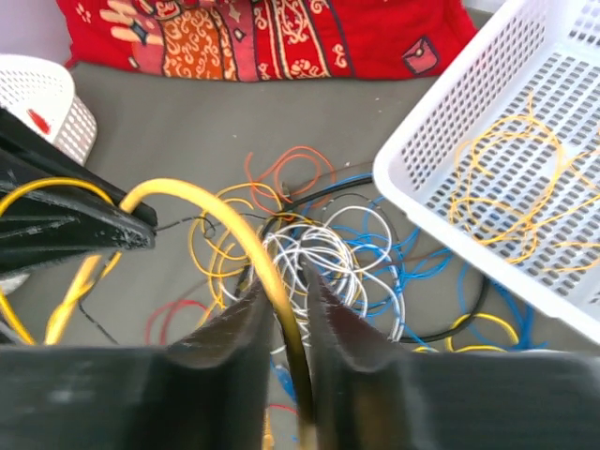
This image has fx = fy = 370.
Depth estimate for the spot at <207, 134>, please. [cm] About 53.7 cm from the camera.
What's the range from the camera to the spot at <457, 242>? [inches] About 12.5 in.
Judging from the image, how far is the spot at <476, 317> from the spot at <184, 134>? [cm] The distance is about 45.7 cm.
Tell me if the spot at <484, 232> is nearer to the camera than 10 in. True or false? false
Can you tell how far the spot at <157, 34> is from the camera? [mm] Depth: 549 mm.
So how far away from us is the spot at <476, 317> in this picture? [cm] 39.3 cm from the camera.
